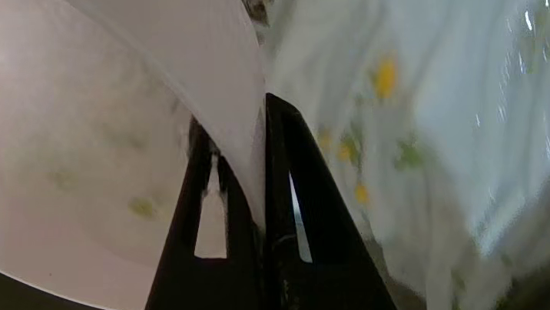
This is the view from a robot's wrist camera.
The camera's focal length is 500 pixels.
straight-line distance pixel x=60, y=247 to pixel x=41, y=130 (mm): 44
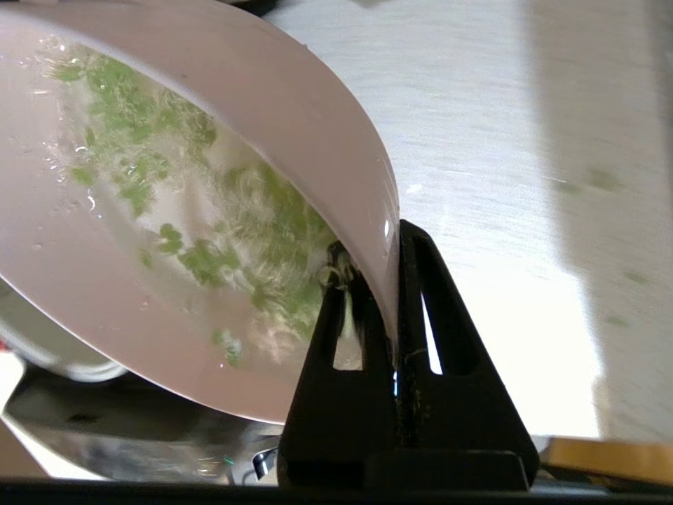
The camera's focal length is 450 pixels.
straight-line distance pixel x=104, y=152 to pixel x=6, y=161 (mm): 27
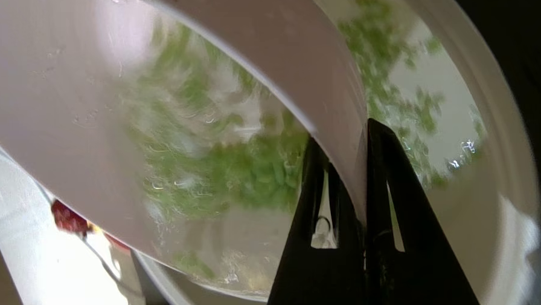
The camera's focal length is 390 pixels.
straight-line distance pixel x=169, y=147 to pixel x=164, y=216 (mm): 32
